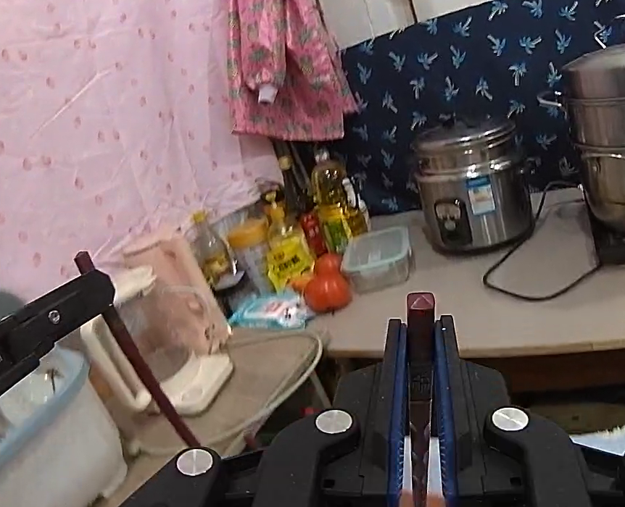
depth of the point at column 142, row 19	37 inches
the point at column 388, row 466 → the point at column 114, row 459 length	25 inches
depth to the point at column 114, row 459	22 inches
